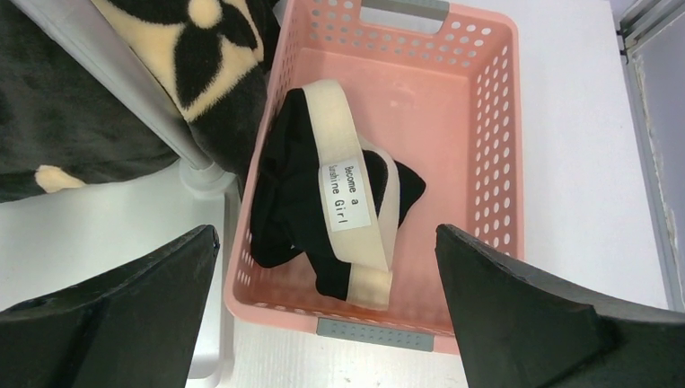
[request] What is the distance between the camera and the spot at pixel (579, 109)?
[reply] 17.1 in
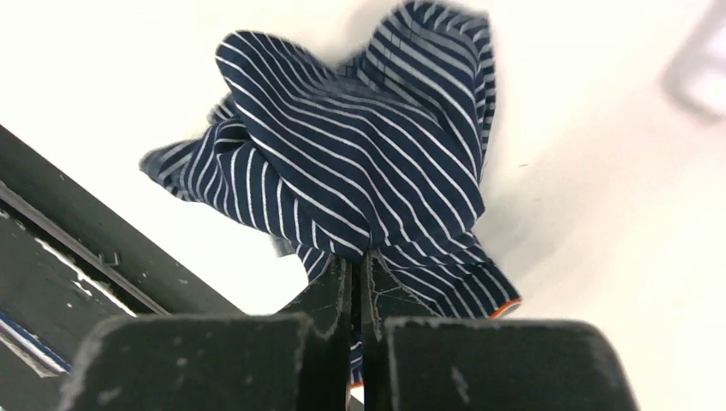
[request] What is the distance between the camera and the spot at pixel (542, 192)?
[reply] 8.1 in
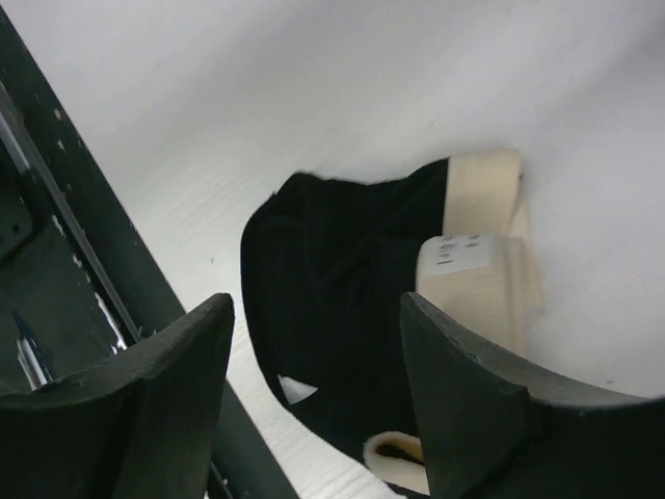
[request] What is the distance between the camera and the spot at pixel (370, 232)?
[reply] 10.0 in
